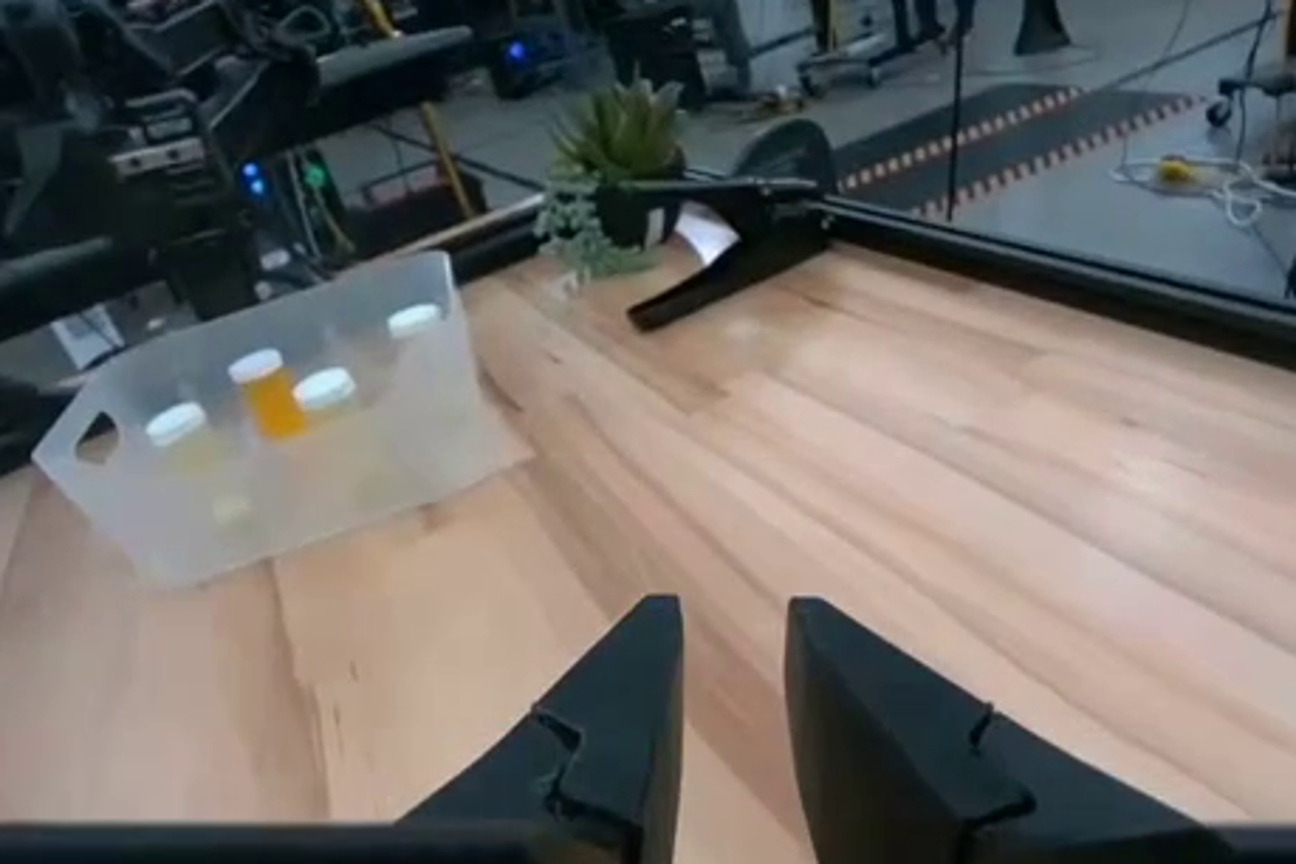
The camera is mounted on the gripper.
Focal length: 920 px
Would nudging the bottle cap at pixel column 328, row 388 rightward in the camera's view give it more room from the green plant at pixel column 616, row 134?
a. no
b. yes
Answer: a.
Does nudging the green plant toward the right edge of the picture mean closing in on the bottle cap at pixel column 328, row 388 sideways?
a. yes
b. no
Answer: b.
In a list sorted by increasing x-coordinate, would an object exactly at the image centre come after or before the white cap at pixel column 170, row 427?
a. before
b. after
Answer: b.
